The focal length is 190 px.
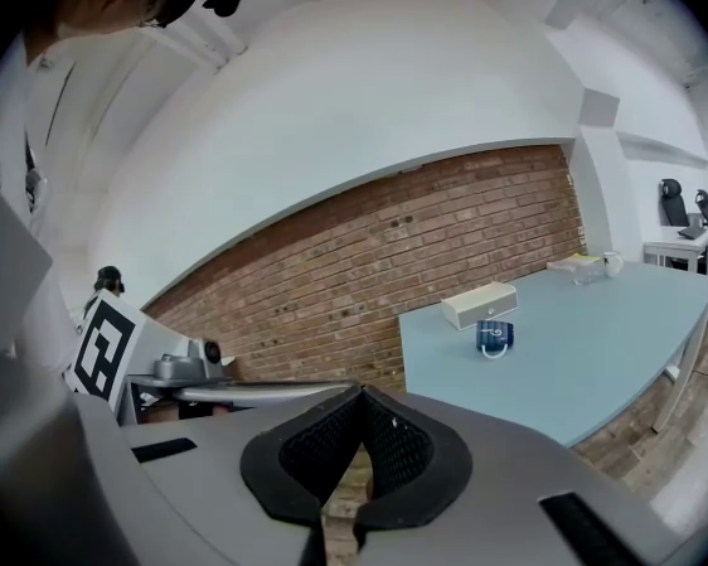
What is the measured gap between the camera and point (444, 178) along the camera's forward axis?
0.80 meters

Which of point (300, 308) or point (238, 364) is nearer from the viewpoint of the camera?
point (300, 308)

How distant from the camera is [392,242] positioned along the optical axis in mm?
894

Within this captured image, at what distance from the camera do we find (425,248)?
869 mm

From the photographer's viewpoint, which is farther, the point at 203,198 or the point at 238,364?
the point at 238,364

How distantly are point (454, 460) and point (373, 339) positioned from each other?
0.98 meters

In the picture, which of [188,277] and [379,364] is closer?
[379,364]

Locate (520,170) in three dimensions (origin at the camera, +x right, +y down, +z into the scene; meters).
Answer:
(0.849, -0.596, 0.705)

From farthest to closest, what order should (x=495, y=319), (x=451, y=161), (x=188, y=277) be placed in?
(x=188, y=277), (x=451, y=161), (x=495, y=319)

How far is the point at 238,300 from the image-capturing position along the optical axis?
1.11 m

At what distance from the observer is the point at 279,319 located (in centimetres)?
107.2

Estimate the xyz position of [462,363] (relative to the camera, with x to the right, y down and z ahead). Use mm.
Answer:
(273, 201, 411)

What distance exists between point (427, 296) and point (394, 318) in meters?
0.20

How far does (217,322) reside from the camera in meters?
1.18

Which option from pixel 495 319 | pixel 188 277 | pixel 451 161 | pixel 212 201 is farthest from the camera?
pixel 188 277

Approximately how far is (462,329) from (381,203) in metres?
0.66

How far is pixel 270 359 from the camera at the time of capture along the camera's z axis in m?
1.13

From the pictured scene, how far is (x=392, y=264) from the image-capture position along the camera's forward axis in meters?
0.91

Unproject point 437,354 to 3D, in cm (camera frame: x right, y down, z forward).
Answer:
(24.0, 20.5, 49.3)

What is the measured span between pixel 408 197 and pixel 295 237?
0.61 m

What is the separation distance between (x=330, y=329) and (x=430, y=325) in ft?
1.79

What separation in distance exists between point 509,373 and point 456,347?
0.600 ft

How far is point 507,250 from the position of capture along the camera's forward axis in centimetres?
78.6
